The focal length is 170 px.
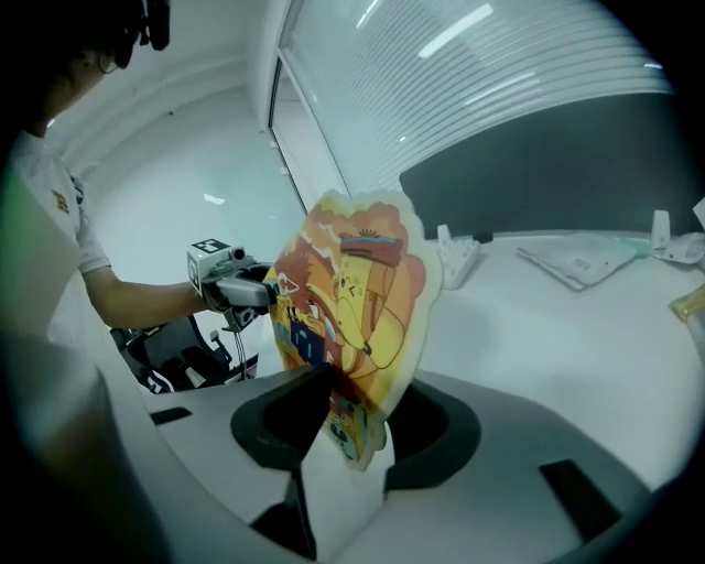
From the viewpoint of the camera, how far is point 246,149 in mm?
1299

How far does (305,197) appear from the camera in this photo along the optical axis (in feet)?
5.22

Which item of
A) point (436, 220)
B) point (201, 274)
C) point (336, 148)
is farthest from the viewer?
point (336, 148)

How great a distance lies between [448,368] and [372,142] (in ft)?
2.47

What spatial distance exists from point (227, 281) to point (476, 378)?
30.1 centimetres

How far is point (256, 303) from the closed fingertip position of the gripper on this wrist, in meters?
0.14

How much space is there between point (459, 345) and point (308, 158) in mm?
1758

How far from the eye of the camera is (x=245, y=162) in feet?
4.36

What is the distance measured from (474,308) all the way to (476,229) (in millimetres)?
318

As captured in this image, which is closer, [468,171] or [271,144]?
[468,171]

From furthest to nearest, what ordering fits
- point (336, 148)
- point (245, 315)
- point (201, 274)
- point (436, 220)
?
point (336, 148) > point (436, 220) > point (245, 315) > point (201, 274)

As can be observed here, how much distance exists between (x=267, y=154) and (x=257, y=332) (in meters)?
1.93

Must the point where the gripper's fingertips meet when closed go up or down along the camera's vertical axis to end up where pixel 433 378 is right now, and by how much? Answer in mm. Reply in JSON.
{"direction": "down", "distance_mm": 32}

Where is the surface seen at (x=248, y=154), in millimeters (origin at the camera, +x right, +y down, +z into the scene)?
(-1140, -1366, 1322)

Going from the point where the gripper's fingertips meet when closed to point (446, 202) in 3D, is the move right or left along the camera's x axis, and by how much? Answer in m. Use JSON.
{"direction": "right", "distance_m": 0.266}

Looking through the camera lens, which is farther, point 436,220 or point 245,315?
point 436,220

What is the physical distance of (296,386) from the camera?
68 millimetres

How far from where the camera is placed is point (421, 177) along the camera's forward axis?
43.2 cm

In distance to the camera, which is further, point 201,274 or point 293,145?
point 293,145

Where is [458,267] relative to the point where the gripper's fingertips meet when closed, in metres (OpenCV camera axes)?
(0.177, -0.080, 0.141)

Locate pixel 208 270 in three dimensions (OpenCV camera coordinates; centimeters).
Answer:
(-22.2, -1.9, 20.3)

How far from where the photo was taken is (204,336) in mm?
1387

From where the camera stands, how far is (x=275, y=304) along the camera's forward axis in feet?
0.60

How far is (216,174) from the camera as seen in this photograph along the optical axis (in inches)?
49.16

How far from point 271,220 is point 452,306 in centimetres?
179.3

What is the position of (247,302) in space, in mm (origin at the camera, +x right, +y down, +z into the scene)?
(-136, 24, 187)

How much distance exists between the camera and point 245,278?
0.775 ft
